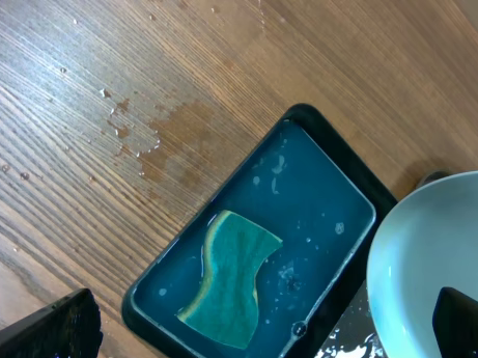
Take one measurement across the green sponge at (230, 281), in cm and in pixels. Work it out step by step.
Real size ≈ 12.3 cm
Edges: (210, 339), (251, 222)
Apparent size = sqrt((251 - 210)^2 + (339 - 222)^2) = 124 px
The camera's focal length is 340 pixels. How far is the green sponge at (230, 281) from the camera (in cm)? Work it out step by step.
Distance = focal length * real size / apparent size = 340 * 12.3 / 124 = 33.7 cm
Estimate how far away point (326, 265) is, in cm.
38.7
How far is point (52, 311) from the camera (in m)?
0.08
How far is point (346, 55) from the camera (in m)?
0.42
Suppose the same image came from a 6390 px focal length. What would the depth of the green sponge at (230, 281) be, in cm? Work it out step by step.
Distance = focal length * real size / apparent size = 6390 * 12.3 / 124 = 633.8 cm
